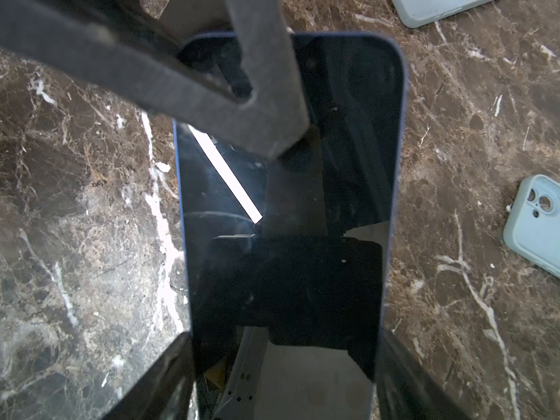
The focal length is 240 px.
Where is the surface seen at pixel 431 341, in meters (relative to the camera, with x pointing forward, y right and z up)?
(0.195, 0.128, -0.104)

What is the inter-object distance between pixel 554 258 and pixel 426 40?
9.37 inches

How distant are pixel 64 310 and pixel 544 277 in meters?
0.410

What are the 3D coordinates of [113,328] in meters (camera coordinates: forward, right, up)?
(0.180, -0.125, -0.083)

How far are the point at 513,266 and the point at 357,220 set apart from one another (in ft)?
0.779

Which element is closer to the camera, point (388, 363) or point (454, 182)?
point (388, 363)

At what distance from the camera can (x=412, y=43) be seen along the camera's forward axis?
245 millimetres

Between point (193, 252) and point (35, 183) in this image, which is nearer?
point (193, 252)

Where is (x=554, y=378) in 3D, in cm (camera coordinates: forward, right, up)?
(19.9, 23.9, -13.7)

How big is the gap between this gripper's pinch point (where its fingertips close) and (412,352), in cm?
15.9

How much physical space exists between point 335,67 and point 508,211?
259 mm

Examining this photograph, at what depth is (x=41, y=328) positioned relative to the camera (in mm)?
176

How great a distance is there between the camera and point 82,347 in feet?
0.578

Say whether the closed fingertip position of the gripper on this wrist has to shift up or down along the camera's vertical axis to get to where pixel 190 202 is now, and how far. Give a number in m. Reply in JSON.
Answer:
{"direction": "up", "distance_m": 0.052}

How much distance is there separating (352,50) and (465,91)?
25.6 centimetres

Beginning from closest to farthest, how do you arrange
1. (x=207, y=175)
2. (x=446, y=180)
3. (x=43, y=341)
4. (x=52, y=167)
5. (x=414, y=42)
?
(x=207, y=175), (x=43, y=341), (x=52, y=167), (x=446, y=180), (x=414, y=42)

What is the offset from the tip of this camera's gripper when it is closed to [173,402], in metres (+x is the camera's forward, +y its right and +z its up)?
(-0.016, -0.036, -0.010)

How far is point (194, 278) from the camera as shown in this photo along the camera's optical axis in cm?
8.5

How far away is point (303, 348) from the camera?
8.8cm

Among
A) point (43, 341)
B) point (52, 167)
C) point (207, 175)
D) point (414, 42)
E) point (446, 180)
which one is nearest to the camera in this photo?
point (207, 175)

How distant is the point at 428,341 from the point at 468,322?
0.040 metres

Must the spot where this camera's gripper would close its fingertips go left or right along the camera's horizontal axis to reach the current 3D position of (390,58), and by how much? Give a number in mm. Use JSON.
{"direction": "right", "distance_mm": 31}

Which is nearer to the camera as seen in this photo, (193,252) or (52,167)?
(193,252)

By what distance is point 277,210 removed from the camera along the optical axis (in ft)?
0.255

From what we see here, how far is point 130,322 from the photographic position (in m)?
0.181

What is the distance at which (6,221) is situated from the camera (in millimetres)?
187

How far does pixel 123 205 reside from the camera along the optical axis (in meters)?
0.195
